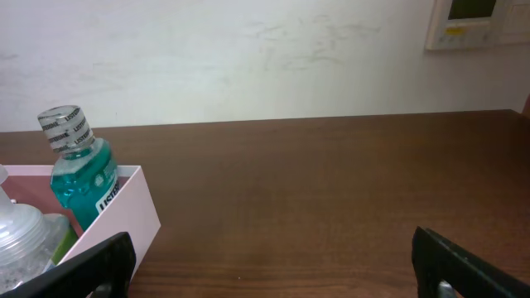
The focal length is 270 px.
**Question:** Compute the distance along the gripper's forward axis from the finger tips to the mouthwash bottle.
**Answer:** Close to 11.9 centimeters.

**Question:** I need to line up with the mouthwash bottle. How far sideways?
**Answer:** 15.1 centimeters to the left to line up with the mouthwash bottle.

